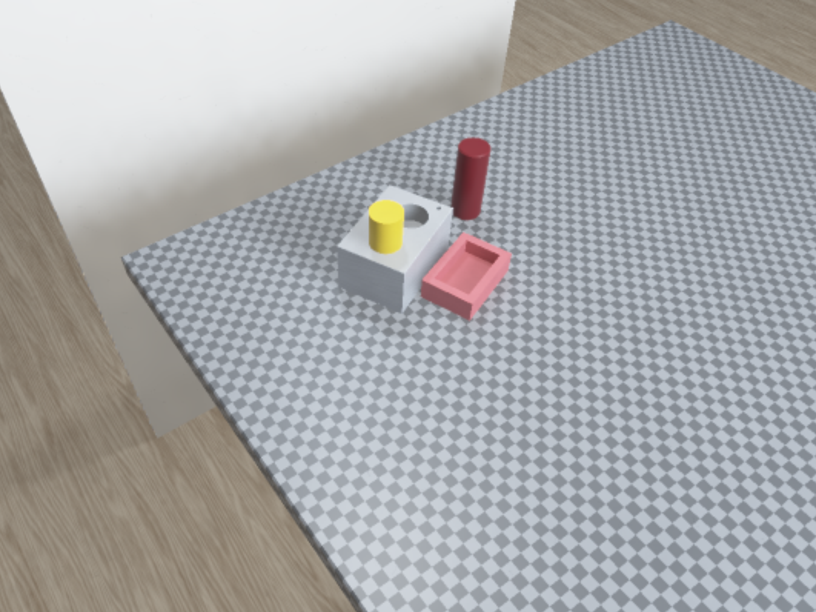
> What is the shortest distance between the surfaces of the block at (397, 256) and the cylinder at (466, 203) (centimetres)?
4.8 cm.
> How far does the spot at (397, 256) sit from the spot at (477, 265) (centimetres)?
10.4 cm.
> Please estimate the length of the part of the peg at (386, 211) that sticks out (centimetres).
3.8 cm.
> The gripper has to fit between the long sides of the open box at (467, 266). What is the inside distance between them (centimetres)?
3.9 cm.
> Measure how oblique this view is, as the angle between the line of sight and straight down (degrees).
41 deg.
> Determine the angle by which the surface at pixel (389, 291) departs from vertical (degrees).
0 deg.
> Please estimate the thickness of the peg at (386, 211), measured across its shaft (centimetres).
3.3 cm.
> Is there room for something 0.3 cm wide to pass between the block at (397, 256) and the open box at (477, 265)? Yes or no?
Yes.
